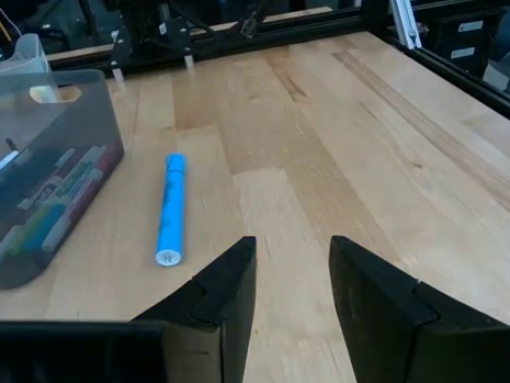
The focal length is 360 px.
Q1. left/right distance from the fingertips to the light blue marker near <169, 245>
Tell me briefly.
A1. 7.5 centimeters left, more or less.

Q2. Quick check: fingertips to the light blue marker near <169, 245>, along the approach axis, how far? Tell me briefly.
A2. 11.8 centimeters more.

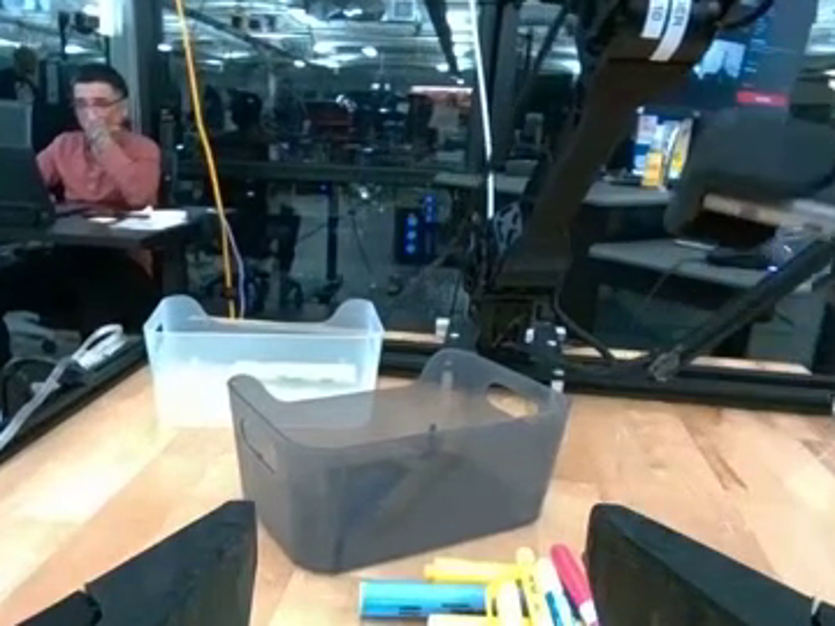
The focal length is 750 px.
Q3. Quick check: fingertips to the grey bin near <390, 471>, along the approach axis, how far? Tell me briefly.
A3. 28.1 centimeters more.

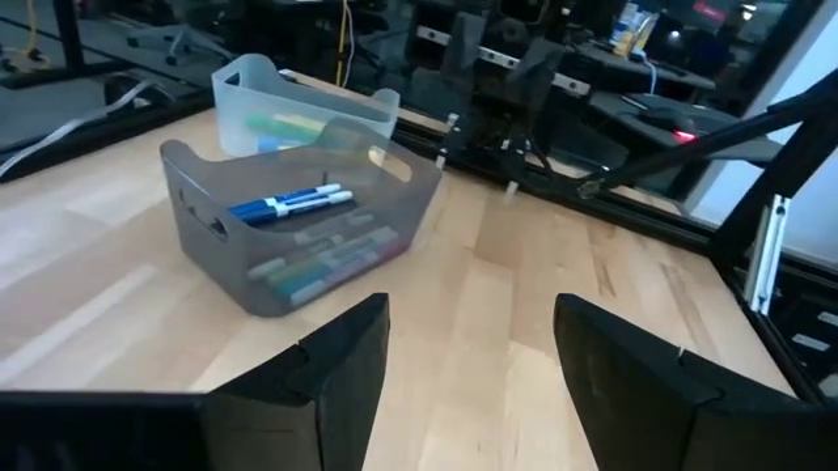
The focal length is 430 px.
Q4. Quick check: fingertips to the marker near <301, 195>, along the approach axis, how far? Tell me briefly.
A4. 30.9 centimeters more.

